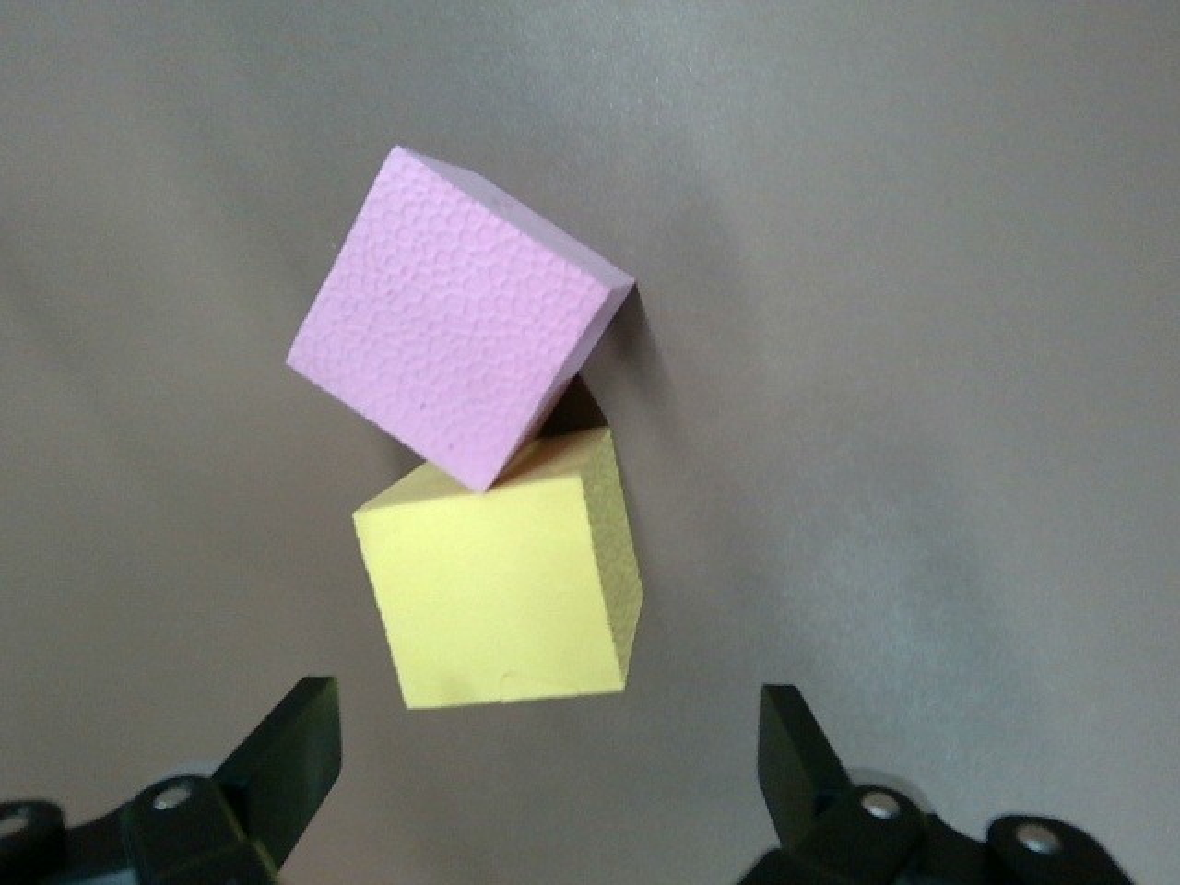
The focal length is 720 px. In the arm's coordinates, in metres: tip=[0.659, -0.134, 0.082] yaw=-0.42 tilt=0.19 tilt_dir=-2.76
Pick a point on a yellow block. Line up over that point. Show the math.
Yellow block: pixel (509, 594)
Spot straight below the gripper: (568, 666)
Gap right in the picture ~ -0.015 m
Gap up in the picture ~ 0.019 m
Picture right, in the arm's axes = (cos(yaw), sin(yaw)) = (cos(-0.42), sin(-0.42)) = (0.913, -0.408)
Picture up, in the arm's axes = (-sin(yaw), cos(yaw)) = (0.408, 0.913)
Move = gap right * picture right + gap up * picture up = -0.015 * (0.913, -0.408) + 0.019 * (0.408, 0.913) = (-0.006, 0.023) m
New position = tip + move = (0.659, -0.134) + (-0.006, 0.023) = (0.653, -0.111) m
Length of the move = sqrt((-0.006)**2 + 0.023**2) = 0.024 m
Lined up to begin with (within 0.02 m)? 0.024 >= 0.02, so no
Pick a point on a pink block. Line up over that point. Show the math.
Pink block: pixel (461, 308)
Spot straight below the gripper: (568, 666)
Gap right in the picture ~ -0.021 m
Gap up in the picture ~ 0.092 m
Picture right, in the arm's axes = (cos(yaw), sin(yaw)) = (cos(-0.42), sin(-0.42)) = (0.913, -0.408)
Picture up, in the arm's axes = (-sin(yaw), cos(yaw)) = (0.408, 0.913)
Move = gap right * picture right + gap up * picture up = -0.021 * (0.913, -0.408) + 0.092 * (0.408, 0.913) = (0.018, 0.093) m
New position = tip + move = (0.659, -0.134) + (0.018, 0.093) = (0.677, -0.041) m
Length of the move = sqrt(0.018**2 + 0.093**2) = 0.095 m
Lined up to begin with (within 0.02 m)? 0.095 >= 0.02, so no
